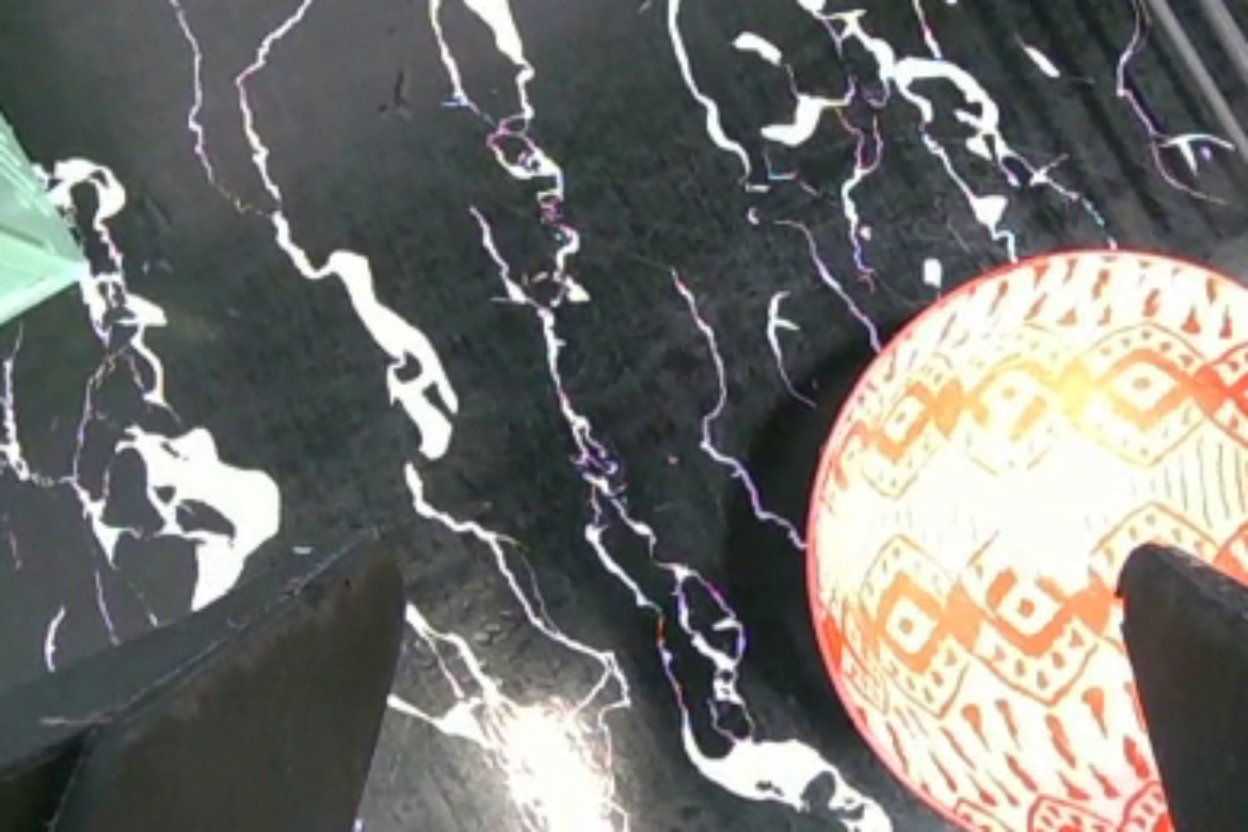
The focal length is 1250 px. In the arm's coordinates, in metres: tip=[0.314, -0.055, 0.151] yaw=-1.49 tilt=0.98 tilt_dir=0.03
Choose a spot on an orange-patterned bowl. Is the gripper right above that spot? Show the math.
Orange-patterned bowl: at (1086, 404)
Where the gripper would land: (730, 561)
Offset right in the image ≈ 0.074 m
Offset up in the image ≈ 0.034 m
Image right, in the arm's axes = (cos(yaw), sin(yaw)) = (cos(-1.49), sin(-1.49)) = (0.081, -0.997)
Image up, in the arm's axes = (-sin(yaw), cos(yaw)) = (0.997, 0.081)
Move = offset right × image right + offset up × image up = 0.074 × (0.081, -0.997) + 0.034 × (0.997, 0.081) = (0.040, -0.071) m
Target = tip + move = (0.314, -0.055) + (0.040, -0.071) = (0.354, -0.126) m
Distance to move = √(0.040² + (-0.071)²) = 0.081 m
Lined up (within 0.02 m)? 0.081 ≥ 0.02, so no
